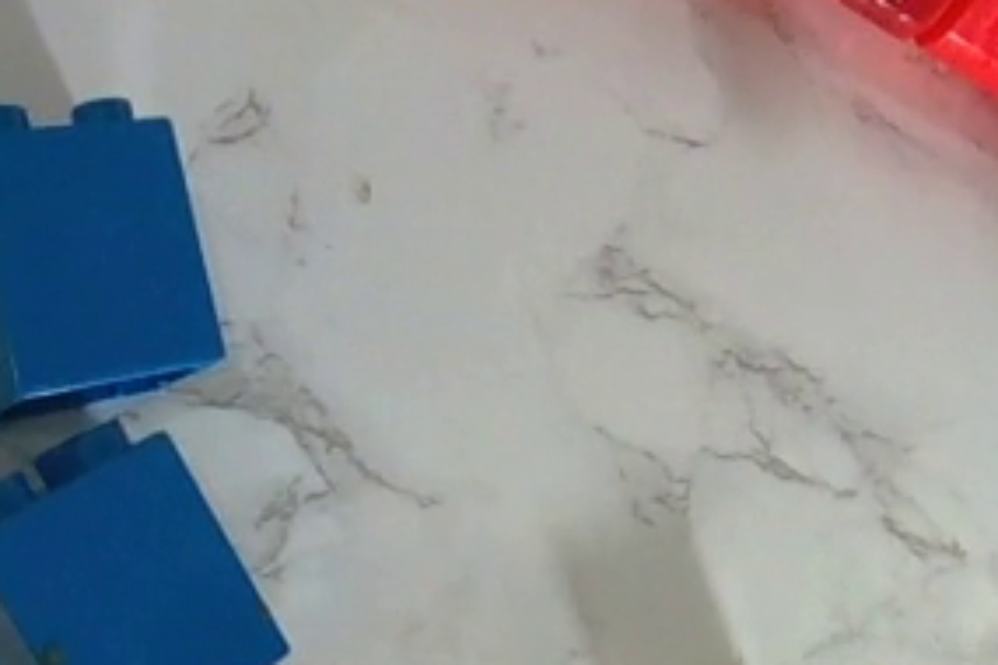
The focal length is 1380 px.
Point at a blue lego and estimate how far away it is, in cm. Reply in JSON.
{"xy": [68, 253], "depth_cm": 19.5}
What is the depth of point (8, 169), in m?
0.193
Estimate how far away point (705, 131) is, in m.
0.314
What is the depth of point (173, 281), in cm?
20.3
